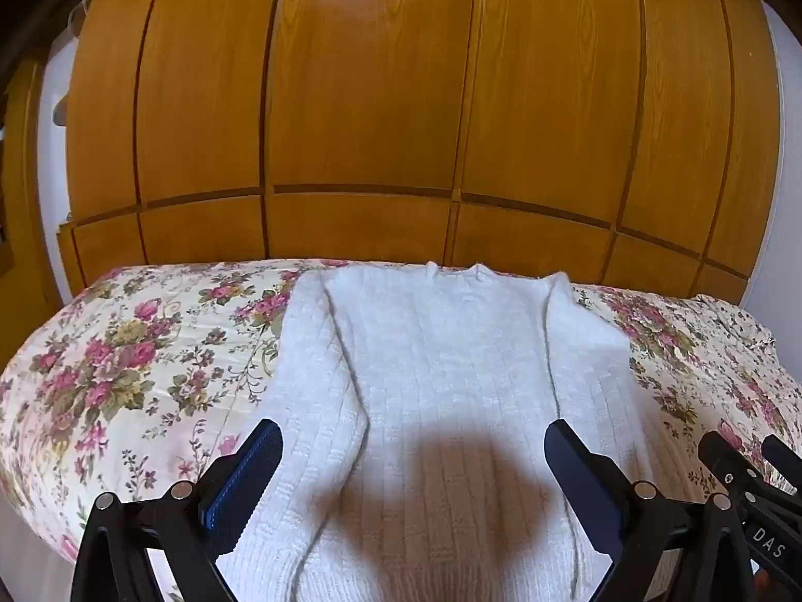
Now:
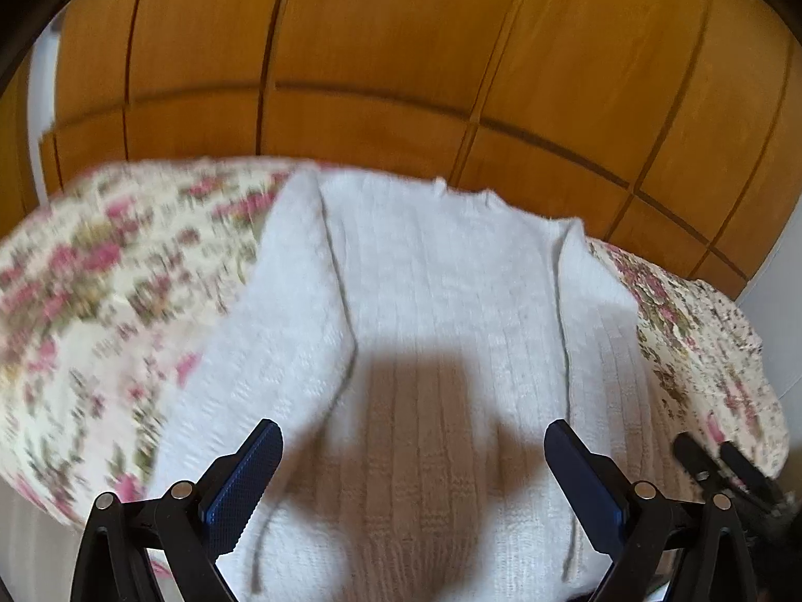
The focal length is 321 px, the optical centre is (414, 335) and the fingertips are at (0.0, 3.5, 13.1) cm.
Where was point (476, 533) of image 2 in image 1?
[478, 561]
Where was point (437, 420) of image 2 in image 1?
[439, 474]
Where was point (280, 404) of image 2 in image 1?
[309, 471]
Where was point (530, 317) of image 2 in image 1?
[519, 376]
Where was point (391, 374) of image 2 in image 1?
[399, 441]
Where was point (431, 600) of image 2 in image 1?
out of view
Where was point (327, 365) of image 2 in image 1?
[345, 438]
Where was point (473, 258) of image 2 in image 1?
[467, 332]
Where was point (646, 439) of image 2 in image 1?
[642, 463]
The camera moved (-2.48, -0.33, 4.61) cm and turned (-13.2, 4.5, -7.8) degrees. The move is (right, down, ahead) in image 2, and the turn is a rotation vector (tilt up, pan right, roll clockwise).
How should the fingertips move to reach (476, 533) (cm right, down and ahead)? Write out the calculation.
In image 1: (478, 561)
Lens distortion: too large to triangulate
Depth by eye ≈ 15.7 cm
Right of the camera ≈ 3.6 cm
Down from the camera ≈ 11.4 cm
From the fingertips = (right, down, depth) - fingertips = (3.6, 11.4, 15.7) - (0.0, 3.5, 13.1) = (3.6, 7.9, 2.6) cm
Between the fingers? no
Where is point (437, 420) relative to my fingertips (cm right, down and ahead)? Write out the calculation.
In image 1: (439, 474)
Lens distortion: small
With the camera's turn undone = (439, 474) rotated by (13.2, -4.5, 7.8) degrees = (400, 393)
Shift in x = 400 - 437 = -37 px
Pixels from centre = 400 - 414 = -14 px
Depth = (focal length · move right - pixels from centre · move ahead) / shift = (321 · (-2.48) - (-14) · 4.61) / (-37) = (-796.08 - (-64.54)) / (-37) = -731.54 / (-37) = 19.8 cm
Right of the camera ≈ 1.5 cm
Down from the camera ≈ 5.4 cm
From the fingertips = (right, down, depth) - fingertips = (1.5, 5.4, 19.8) - (0.0, 3.5, 13.1) = (1.5, 1.9, 6.7) cm
Between the fingers? no
